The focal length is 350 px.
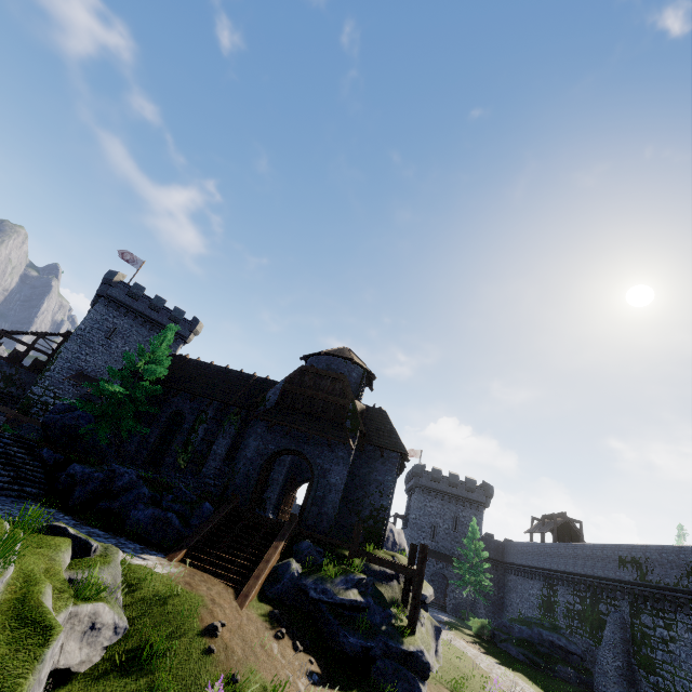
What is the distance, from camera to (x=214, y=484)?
21.9 meters

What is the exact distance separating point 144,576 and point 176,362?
20120mm

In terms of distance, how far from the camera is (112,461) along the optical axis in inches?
864

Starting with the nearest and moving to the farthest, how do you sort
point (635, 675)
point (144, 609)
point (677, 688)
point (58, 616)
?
point (58, 616) < point (144, 609) < point (677, 688) < point (635, 675)

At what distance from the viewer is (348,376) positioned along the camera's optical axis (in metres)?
26.2

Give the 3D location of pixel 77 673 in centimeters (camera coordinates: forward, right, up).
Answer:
(691, -537, -654)

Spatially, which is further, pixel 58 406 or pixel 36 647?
pixel 58 406

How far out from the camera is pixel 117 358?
38625 millimetres

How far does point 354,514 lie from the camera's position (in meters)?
21.1

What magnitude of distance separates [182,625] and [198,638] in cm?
53

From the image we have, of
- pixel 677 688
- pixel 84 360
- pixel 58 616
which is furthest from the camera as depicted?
pixel 84 360

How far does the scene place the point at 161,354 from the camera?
23.2 meters

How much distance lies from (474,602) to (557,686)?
23631 mm

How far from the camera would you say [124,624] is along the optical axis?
7668 millimetres

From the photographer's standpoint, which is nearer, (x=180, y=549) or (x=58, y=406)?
(x=180, y=549)

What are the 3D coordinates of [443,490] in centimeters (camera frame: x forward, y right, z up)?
(5097, 1441, -2126)

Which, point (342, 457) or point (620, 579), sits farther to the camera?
point (620, 579)

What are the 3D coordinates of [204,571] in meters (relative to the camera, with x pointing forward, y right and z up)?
(12.09, -4.93, -7.88)

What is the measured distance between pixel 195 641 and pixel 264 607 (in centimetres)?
330

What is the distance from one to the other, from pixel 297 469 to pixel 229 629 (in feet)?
69.9

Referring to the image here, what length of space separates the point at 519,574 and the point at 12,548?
54032mm

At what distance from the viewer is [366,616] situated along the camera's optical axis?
12836 mm

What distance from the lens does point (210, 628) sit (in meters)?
9.07
